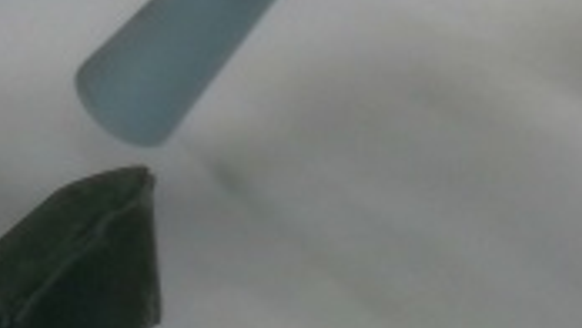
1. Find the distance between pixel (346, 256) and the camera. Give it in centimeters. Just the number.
21.5
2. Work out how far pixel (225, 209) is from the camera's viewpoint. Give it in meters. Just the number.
0.243
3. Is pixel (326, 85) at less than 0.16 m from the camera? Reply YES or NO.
NO
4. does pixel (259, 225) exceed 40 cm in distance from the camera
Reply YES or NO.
NO
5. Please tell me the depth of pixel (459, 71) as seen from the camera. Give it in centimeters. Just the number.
27.3
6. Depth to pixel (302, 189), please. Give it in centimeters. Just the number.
24.3
